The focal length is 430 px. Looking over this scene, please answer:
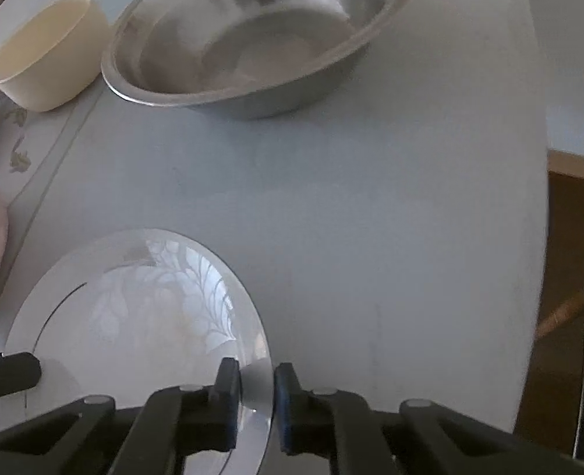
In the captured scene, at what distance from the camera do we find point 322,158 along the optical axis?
236mm

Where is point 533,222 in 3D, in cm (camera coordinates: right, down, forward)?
(11.9, -0.9, 19.0)

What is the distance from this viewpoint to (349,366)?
18.2 centimetres

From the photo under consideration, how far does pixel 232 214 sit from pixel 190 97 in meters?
0.068

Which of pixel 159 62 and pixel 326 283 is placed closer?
pixel 326 283

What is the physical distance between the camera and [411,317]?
0.185 metres

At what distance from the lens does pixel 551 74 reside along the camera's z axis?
0.775 metres

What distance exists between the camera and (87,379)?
17.5 cm

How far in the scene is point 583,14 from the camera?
60.7cm

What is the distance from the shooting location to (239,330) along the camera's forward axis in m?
0.149

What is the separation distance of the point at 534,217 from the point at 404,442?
0.158 metres

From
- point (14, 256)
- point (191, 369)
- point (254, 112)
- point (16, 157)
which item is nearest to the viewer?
point (191, 369)

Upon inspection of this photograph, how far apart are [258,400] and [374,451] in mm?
75

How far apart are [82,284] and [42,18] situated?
32.1 centimetres

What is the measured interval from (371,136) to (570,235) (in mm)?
949

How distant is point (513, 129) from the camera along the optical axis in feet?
0.708

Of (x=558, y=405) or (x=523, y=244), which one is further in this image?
(x=558, y=405)

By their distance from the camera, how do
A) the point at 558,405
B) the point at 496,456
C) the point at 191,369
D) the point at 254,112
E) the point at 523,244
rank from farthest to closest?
1. the point at 558,405
2. the point at 254,112
3. the point at 523,244
4. the point at 191,369
5. the point at 496,456

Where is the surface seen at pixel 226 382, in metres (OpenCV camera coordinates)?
(-0.017, 0.038, 0.108)

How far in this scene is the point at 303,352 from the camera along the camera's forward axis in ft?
0.621

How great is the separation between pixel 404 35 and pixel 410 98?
0.063 meters

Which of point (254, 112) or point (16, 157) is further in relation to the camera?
point (16, 157)

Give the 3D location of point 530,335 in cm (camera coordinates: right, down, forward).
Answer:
(10.6, 4.1, 16.8)
